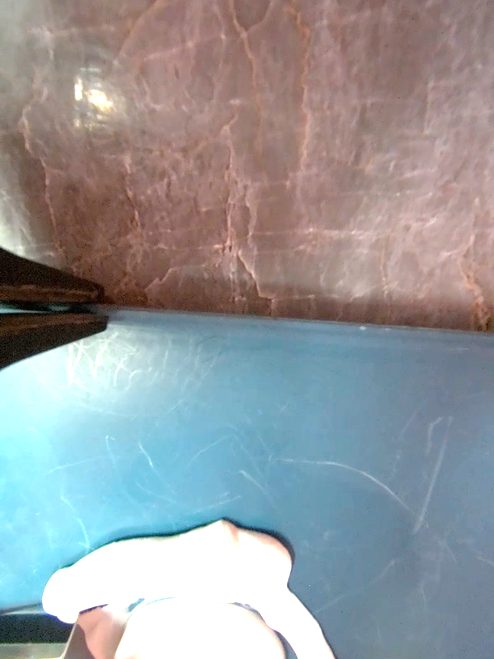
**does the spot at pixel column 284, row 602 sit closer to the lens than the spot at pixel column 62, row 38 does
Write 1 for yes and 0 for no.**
0

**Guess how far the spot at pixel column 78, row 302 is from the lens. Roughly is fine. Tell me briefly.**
Around 3 inches.

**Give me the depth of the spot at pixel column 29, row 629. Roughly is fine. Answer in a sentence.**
I'd say 5 inches.

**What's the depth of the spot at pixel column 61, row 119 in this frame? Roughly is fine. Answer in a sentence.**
That's 3 inches.

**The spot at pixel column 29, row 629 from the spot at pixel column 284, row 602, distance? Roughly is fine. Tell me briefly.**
Estimated: 4 inches.

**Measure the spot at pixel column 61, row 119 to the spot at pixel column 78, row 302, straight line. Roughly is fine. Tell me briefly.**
About 2 inches.

